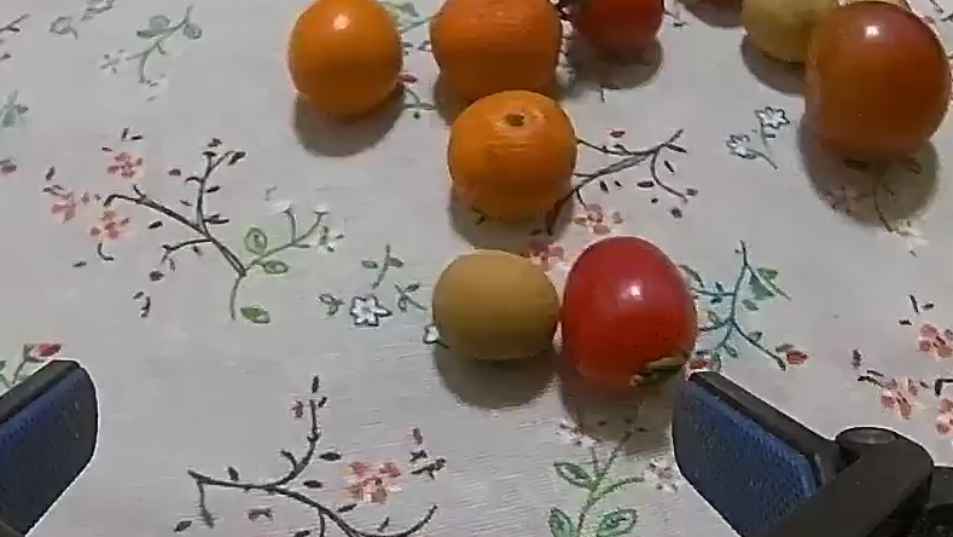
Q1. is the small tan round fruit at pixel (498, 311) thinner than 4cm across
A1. yes

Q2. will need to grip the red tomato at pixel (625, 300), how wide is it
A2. 2.9cm

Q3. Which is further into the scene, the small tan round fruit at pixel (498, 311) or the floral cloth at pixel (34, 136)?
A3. the floral cloth

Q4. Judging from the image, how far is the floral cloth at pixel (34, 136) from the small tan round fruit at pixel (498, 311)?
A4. 15.3cm

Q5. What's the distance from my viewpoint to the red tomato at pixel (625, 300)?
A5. 17.8cm

